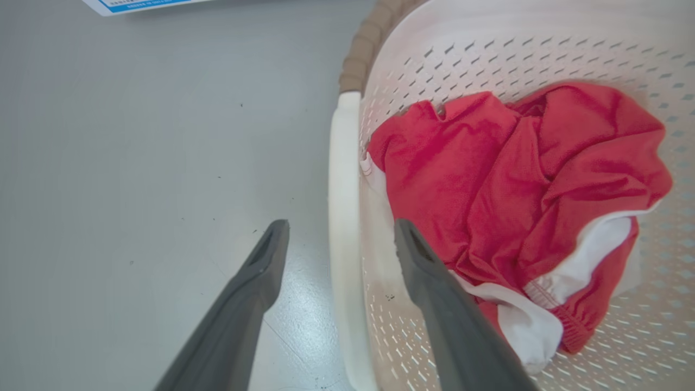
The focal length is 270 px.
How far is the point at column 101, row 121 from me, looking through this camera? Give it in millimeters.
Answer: 243
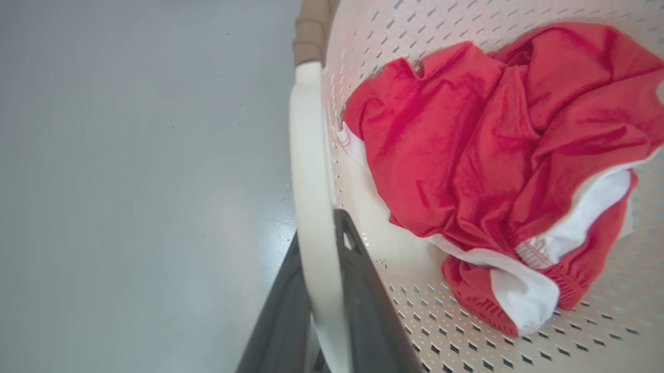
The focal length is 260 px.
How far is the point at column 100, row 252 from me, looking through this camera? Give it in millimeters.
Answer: 307
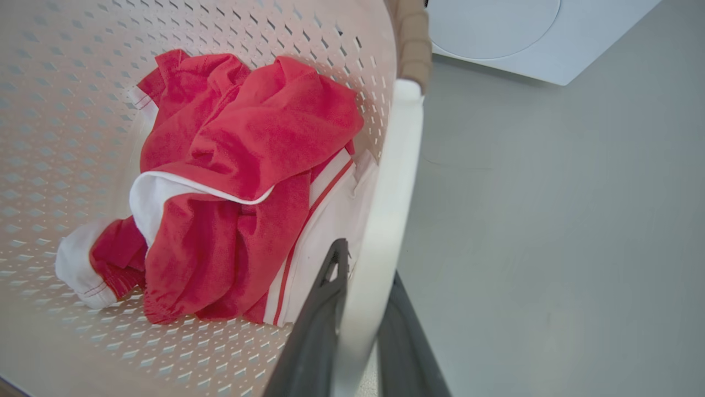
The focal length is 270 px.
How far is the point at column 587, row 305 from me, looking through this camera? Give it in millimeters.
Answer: 221
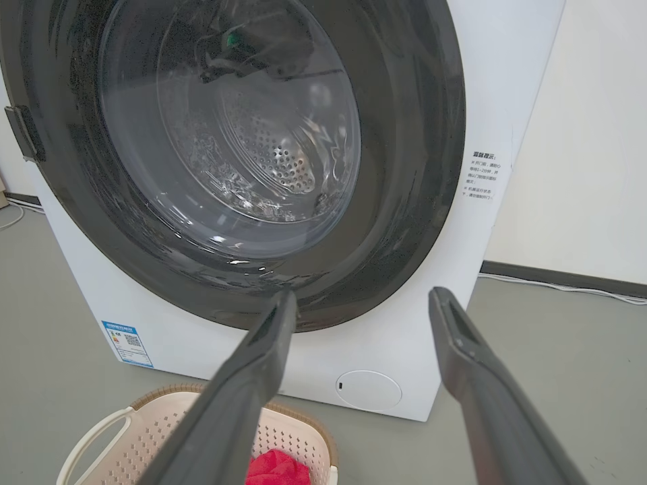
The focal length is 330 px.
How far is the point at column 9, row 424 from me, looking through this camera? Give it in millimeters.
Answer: 595
